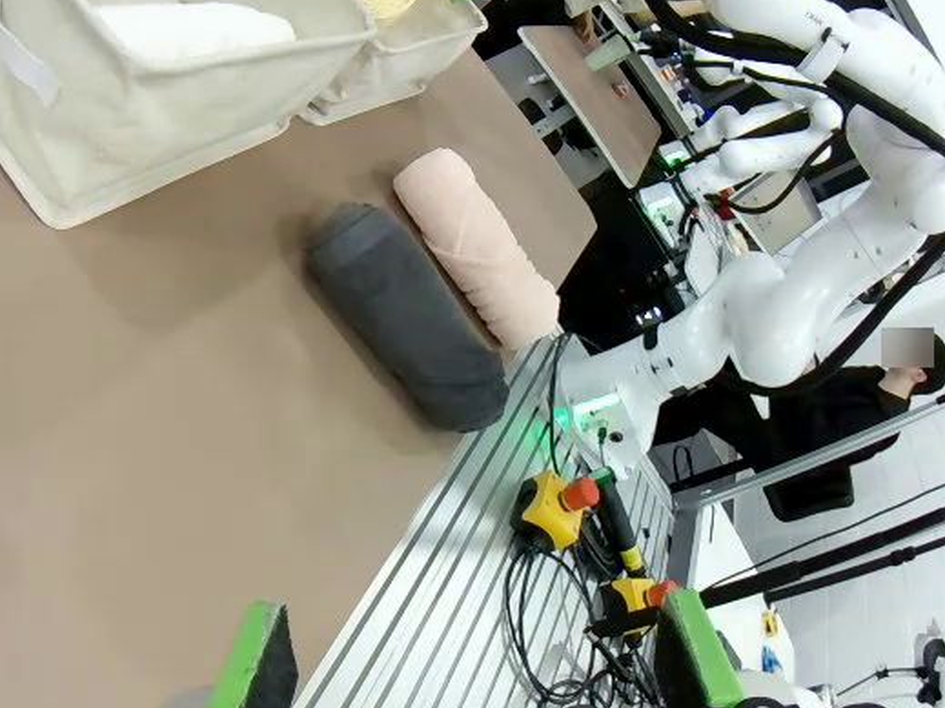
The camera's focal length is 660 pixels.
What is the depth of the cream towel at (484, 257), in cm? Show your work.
True size ≈ 21.4 cm
Edge pixels: (415, 159), (540, 336)
Size in pixels = √((540 − 415)² + (336 − 159)²) = 217 px
Depth = focal length × true size ÷ size in pixels = 660 × 21.4 ÷ 217 = 65.1 cm
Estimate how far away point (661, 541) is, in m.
1.157
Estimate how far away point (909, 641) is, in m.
2.000
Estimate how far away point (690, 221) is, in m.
2.100
